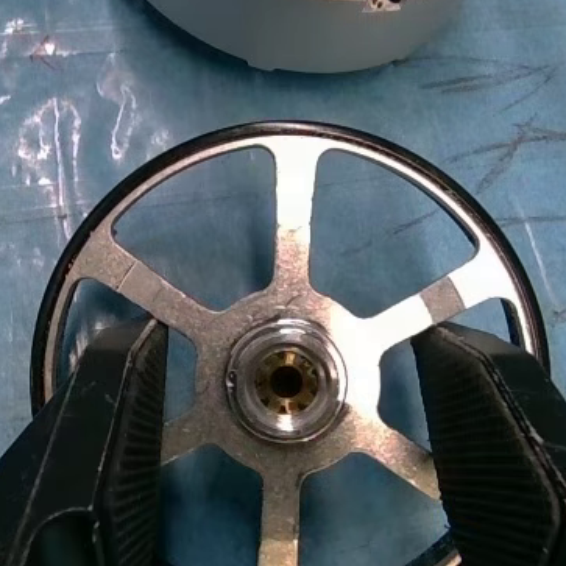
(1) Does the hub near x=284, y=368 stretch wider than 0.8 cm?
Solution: Yes.
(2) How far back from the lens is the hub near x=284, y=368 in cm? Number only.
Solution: 9.5
